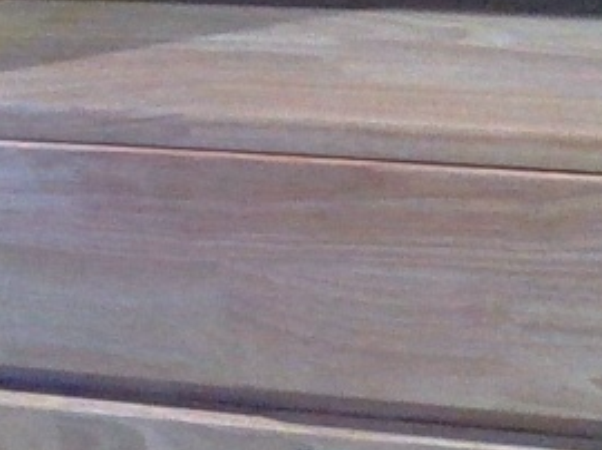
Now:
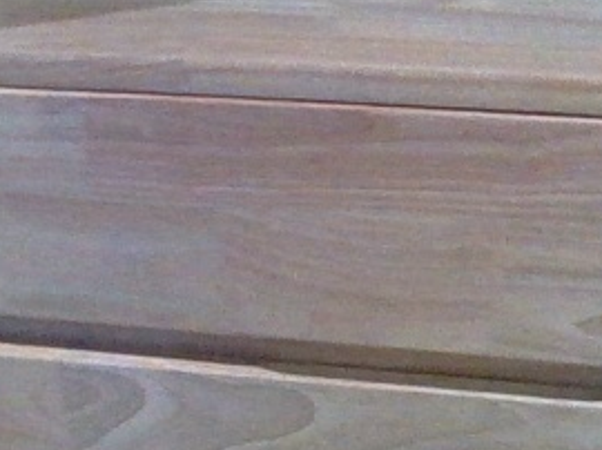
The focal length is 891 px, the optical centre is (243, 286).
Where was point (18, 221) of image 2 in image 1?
[12, 273]
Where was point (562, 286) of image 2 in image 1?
[580, 343]
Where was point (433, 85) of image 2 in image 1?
[446, 142]
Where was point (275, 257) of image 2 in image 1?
[279, 311]
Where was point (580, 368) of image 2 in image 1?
[597, 423]
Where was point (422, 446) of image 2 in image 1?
out of view
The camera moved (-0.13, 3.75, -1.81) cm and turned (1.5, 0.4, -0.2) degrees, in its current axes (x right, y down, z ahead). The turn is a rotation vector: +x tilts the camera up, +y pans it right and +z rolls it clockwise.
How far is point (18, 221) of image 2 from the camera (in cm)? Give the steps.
Same point in image 1: (12, 273)
Lens distortion: small
With the camera's turn undone = (12, 273) rotated by (-1.5, -0.4, 0.2) degrees = (5, 296)
Parallax in y = 296 - 221 = 75 px
Pixels from centre = 296 - 286 = 10 px
Depth = (focal length * move down - pixels from centre * move ahead) / parallax = (891 * 3.75 - 10 * (-1.81)) / 75 = (3341.25 - (-18.1)) / 75 = 3359.35 / 75 = 44.8 cm
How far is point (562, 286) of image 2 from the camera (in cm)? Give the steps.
Same point in image 1: (580, 343)
Lens distortion: small
With the camera's turn undone = (580, 343) rotated by (-1.5, -0.4, 0.2) degrees = (573, 367)
Parallax in y = 367 - 286 = 81 px
Pixels from centre = 367 - 286 = 81 px
Depth = (focal length * move down - pixels from centre * move ahead) / parallax = (891 * 3.75 - 81 * (-1.81)) / 81 = (3341.25 - (-146.61)) / 81 = 3487.86 / 81 = 43.1 cm
